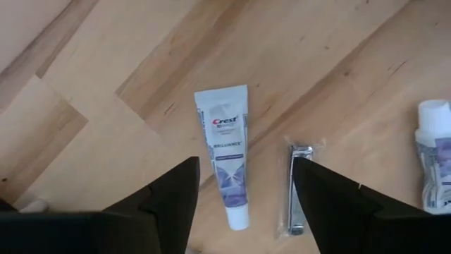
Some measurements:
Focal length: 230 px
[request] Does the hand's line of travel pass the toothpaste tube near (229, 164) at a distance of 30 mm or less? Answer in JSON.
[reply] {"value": true}
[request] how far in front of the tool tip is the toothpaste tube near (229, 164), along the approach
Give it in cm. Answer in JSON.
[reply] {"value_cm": 3.3}
